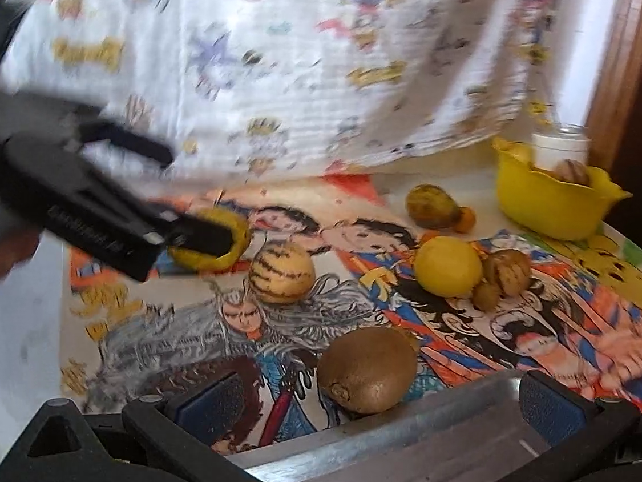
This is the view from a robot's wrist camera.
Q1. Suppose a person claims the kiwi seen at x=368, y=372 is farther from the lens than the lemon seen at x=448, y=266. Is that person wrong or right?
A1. wrong

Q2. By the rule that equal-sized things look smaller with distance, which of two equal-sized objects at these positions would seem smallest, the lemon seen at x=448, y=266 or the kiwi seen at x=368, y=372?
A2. the lemon

